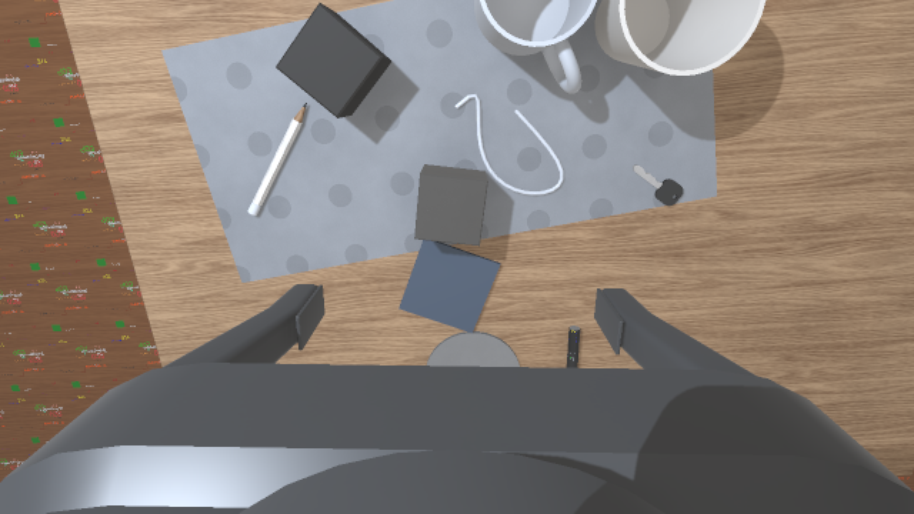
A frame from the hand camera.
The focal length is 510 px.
The forward offset of the key from the gripper's fingertips along the gripper's pointing direction is 27.0 cm.
To reach the mug at 537,27, the hand has to go right.
The fingertips will meet the cup at 676,32 after a gripper-frame move of 16.1 cm right, 11.2 cm up and 25.3 cm forward.
Along the tool axis, the tile at 449,284 sits beyond the tool tip by 26.9 cm.
